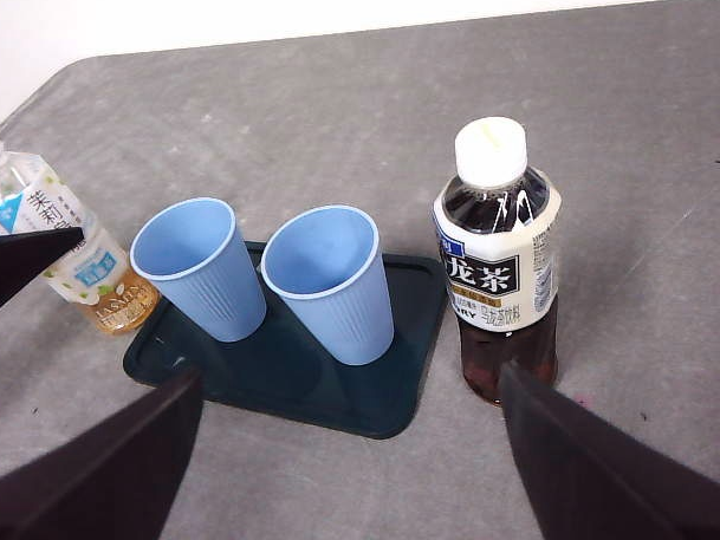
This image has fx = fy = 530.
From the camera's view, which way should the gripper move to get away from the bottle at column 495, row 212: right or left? left
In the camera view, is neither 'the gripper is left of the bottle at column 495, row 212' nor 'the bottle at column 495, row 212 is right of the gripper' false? yes
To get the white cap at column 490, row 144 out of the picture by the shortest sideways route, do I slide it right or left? right
